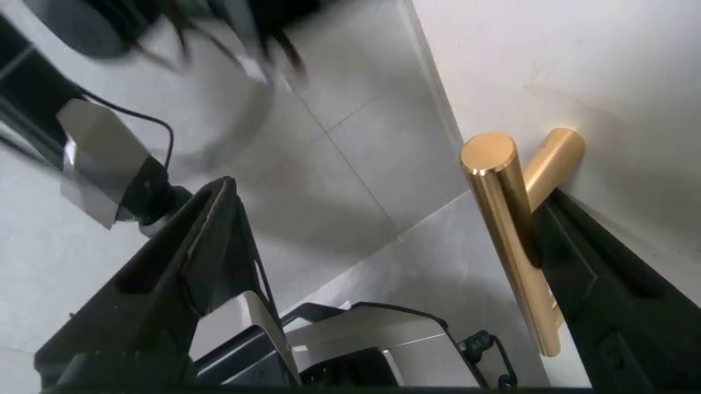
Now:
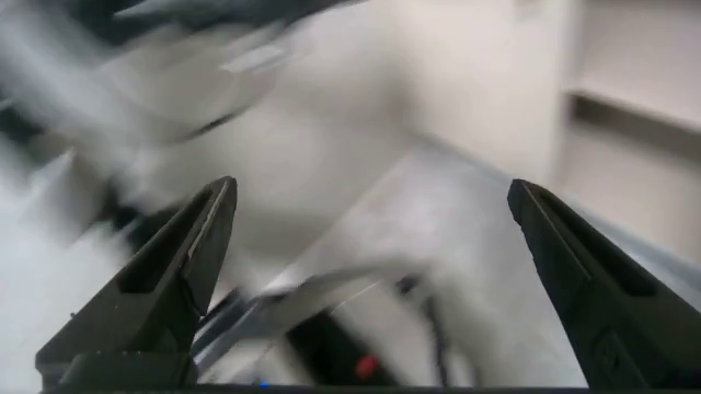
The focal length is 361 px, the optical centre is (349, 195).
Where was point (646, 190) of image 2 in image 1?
out of view
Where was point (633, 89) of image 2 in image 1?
out of view
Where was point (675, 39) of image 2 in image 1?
out of view
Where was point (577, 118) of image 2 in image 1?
out of view
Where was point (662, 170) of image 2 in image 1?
out of view
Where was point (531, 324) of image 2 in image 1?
out of view
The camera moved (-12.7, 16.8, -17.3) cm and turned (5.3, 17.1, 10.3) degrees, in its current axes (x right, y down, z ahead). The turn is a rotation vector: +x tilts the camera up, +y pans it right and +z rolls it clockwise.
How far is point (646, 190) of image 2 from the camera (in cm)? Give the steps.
In image 1: out of view, so can't triangulate
Depth by eye ≈ 65.1 cm
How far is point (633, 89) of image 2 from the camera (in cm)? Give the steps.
In image 1: out of view, so can't triangulate
Depth by eye ≈ 47.1 cm
